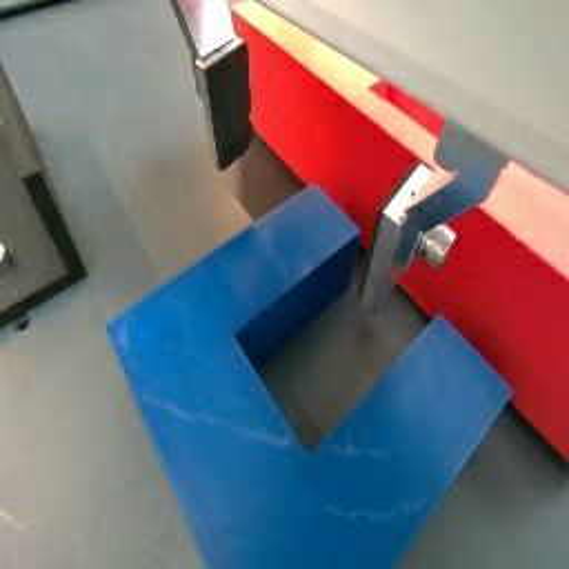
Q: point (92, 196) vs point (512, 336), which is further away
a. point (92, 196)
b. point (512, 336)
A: a
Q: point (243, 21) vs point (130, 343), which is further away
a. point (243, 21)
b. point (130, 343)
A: a
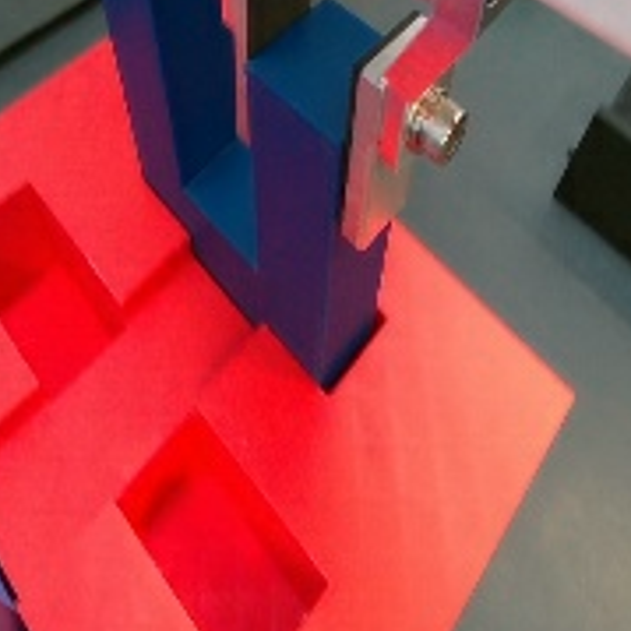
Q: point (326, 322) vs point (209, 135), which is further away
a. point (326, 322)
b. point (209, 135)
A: b
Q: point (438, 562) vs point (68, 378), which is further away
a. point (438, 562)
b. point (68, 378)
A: b
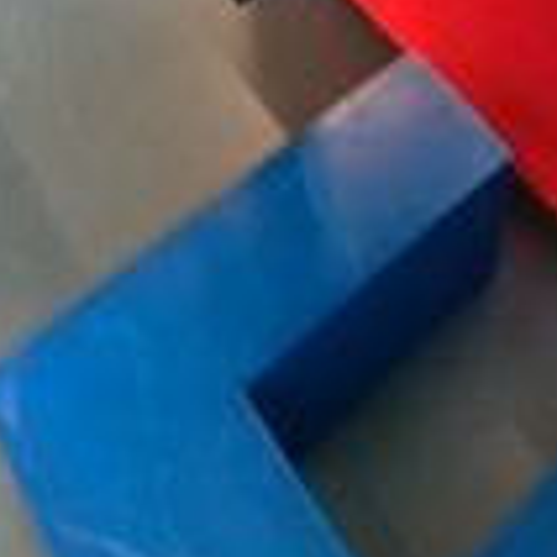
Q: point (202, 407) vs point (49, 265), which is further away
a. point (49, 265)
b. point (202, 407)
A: a
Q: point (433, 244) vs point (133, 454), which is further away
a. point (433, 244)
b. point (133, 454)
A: a
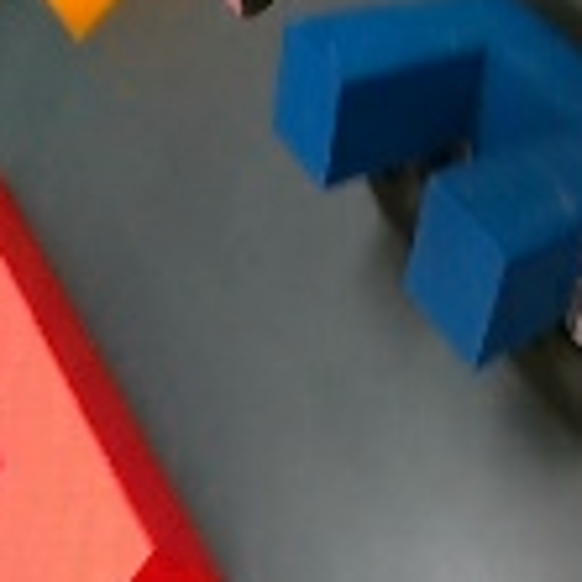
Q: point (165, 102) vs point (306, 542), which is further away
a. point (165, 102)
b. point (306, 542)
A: a
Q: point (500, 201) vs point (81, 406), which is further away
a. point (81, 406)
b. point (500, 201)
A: a
